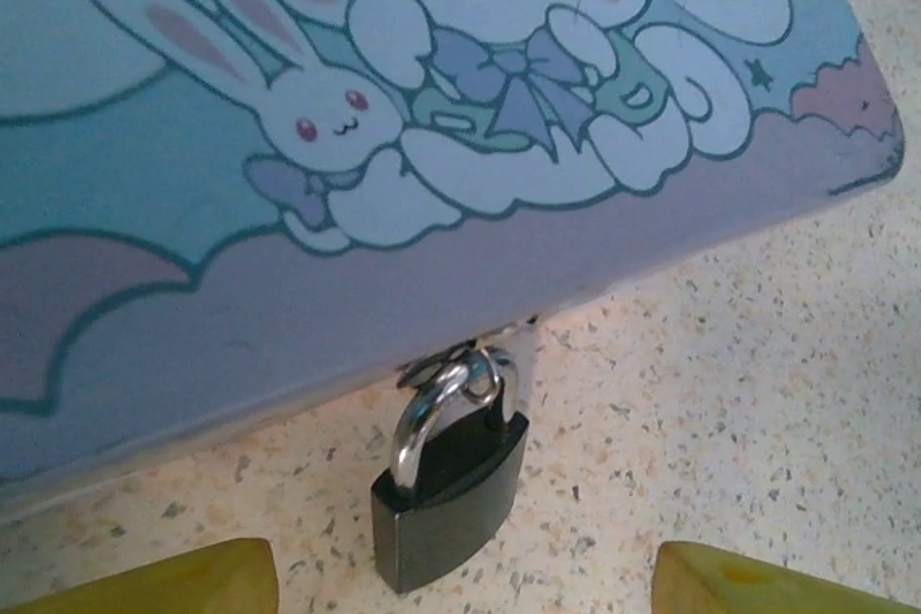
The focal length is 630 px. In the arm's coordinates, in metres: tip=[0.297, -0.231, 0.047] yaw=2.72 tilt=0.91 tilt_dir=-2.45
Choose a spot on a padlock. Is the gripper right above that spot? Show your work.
Padlock: pixel (446, 492)
Spot straight below the gripper: (401, 570)
Error right in the picture ≈ 0.002 m
Error up in the picture ≈ 0.013 m
Picture right, in the arm's axes = (cos(yaw), sin(yaw)) = (cos(2.72), sin(2.72)) = (-0.912, 0.409)
Picture up, in the arm's axes = (-sin(yaw), cos(yaw)) = (-0.409, -0.912)
Move = error right × picture right + error up × picture up = 0.002 × (-0.912, 0.409) + 0.013 × (-0.409, -0.912) = (-0.007, -0.011) m
New position = tip + move = (0.297, -0.231) + (-0.007, -0.011) = (0.290, -0.242) m
Length of the move = √((-0.007)² + (-0.011)²) = 0.013 m
Lined up (within 0.02 m)? 0.013 < 0.02, so yes
